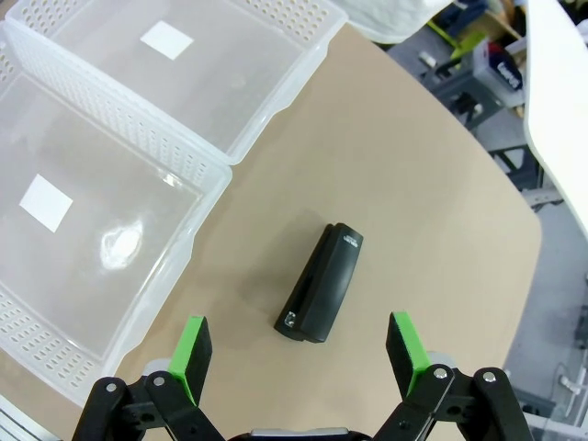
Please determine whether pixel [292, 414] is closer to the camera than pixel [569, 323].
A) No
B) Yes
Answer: B
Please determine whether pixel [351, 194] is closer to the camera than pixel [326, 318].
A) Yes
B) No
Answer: B
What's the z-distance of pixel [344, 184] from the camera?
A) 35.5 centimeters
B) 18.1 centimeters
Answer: A
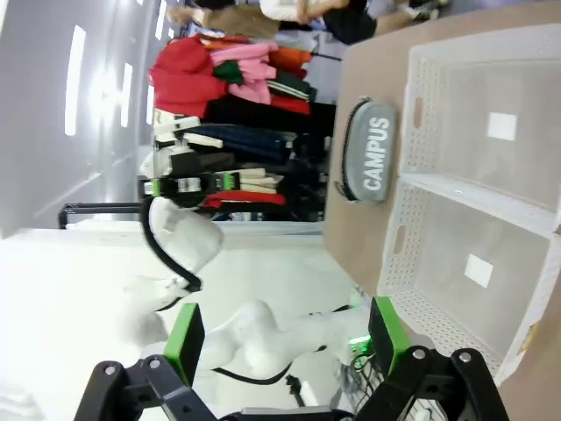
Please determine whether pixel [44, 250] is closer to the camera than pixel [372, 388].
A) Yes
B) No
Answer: B
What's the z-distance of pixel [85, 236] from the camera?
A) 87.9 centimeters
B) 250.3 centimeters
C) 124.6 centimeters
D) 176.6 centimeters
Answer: D
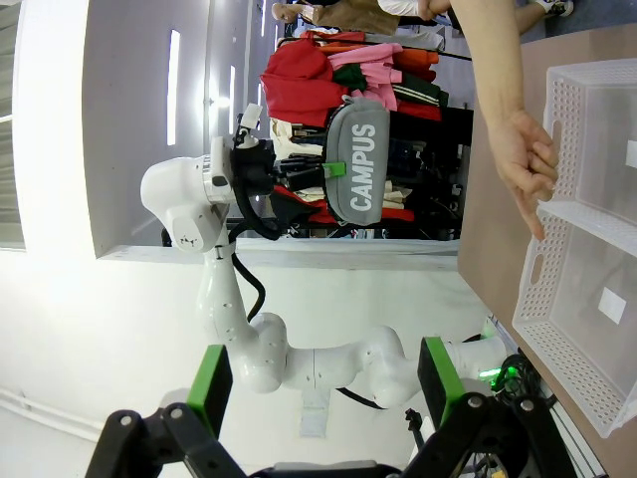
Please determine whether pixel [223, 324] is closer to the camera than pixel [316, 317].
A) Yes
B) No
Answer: A
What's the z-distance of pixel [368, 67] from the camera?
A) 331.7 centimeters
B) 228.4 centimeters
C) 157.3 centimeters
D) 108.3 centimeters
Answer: C
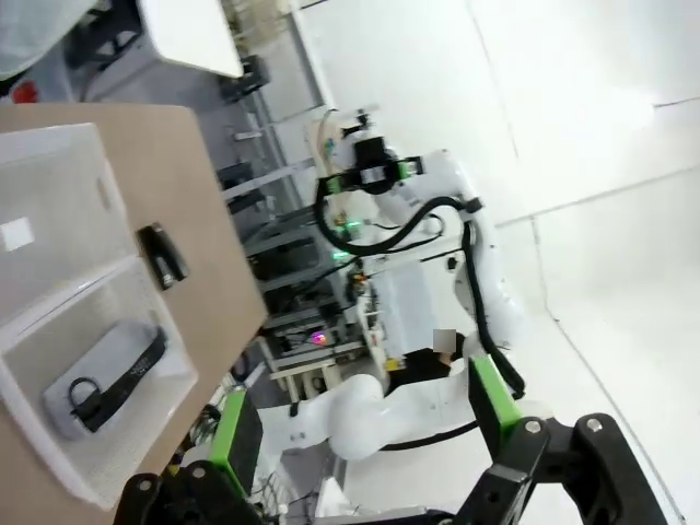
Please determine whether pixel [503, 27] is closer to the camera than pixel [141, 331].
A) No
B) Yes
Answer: A
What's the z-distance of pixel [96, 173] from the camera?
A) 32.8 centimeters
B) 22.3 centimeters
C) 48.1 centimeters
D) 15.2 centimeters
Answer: C
